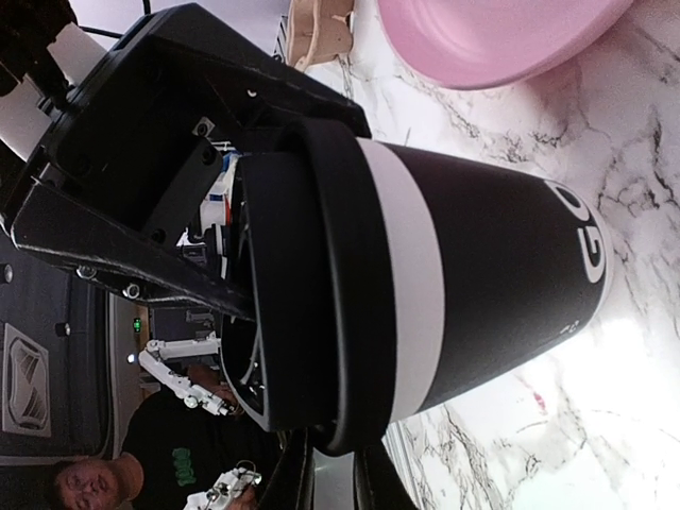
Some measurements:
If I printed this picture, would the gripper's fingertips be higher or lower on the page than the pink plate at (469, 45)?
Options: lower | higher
lower
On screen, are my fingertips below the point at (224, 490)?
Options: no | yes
no
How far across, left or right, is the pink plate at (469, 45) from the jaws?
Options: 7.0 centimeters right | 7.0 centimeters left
7.0 centimeters right
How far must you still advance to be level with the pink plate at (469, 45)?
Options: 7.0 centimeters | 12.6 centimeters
12.6 centimeters
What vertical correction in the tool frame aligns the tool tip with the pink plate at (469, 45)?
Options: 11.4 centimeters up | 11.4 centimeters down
11.4 centimeters up
